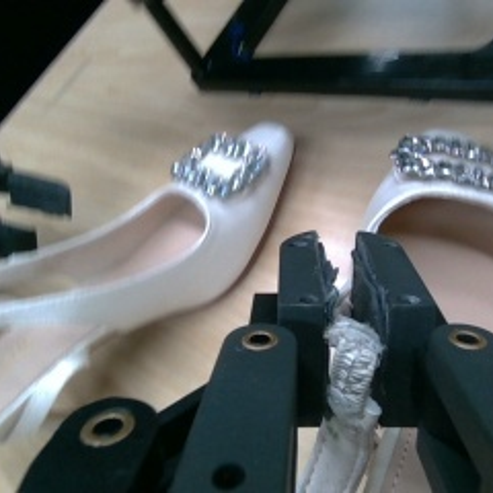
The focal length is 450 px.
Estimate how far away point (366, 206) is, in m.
0.241
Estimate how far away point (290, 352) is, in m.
0.068
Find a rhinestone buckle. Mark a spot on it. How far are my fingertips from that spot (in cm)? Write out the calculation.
Where the fingertips would meet: at (336, 272), depth ≈ 11.2 cm
Rhinestone buckle: at (220, 177), depth ≈ 23.6 cm
Forward = object depth - fingertip depth = 23.6 - 11.2 = 12.4 cm
Right of the fingertips ≈ -5.1 cm
Down from the fingertips ≈ -4.3 cm
Straight-line distance = √(forward² + right² + down²) = √(12.4² + (-5.1)² + (-4.3)²) = 14.1 cm
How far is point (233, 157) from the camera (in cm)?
24.5
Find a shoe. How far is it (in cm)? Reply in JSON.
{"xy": [109, 259], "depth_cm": 26.2}
